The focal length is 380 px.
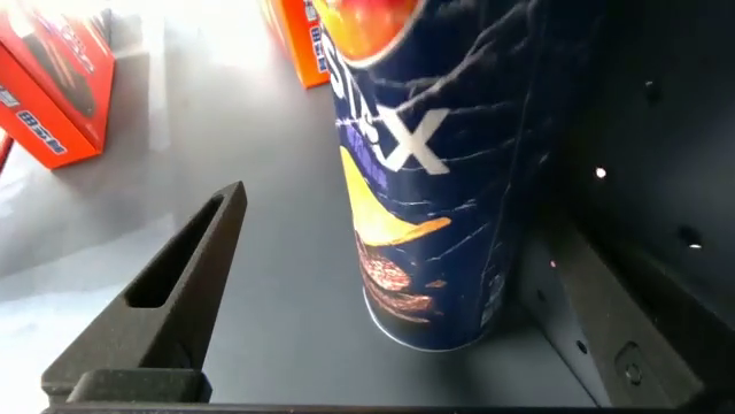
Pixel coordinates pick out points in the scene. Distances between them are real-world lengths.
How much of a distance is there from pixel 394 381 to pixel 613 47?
0.15m

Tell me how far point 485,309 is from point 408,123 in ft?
0.33

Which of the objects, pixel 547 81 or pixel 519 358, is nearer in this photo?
pixel 547 81

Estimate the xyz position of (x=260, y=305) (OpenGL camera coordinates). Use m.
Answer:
(-0.056, -0.052, -0.199)

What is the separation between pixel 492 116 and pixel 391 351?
13.0 centimetres

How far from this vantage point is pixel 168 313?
0.07 m

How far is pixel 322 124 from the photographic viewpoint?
29.0 centimetres

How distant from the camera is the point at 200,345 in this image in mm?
89

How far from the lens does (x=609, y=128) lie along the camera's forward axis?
0.315ft

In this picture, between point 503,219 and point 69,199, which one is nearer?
point 503,219

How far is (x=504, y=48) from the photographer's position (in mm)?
66

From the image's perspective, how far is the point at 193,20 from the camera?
450 millimetres

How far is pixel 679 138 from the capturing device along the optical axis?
0.267 ft

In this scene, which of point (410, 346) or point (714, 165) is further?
point (410, 346)

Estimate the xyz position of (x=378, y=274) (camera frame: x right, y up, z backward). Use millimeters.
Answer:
(5, -24, -136)

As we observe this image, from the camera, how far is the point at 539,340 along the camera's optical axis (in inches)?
6.60

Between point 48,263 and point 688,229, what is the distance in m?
0.31

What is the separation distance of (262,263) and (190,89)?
21.9cm

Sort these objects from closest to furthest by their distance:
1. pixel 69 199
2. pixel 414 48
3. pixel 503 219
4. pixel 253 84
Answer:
pixel 414 48, pixel 503 219, pixel 69 199, pixel 253 84

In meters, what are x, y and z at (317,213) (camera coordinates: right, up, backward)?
(-0.030, -0.004, -0.234)

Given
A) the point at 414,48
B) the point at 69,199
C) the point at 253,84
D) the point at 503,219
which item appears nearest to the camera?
the point at 414,48

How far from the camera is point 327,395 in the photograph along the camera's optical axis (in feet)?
0.54

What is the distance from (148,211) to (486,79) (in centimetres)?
24.8
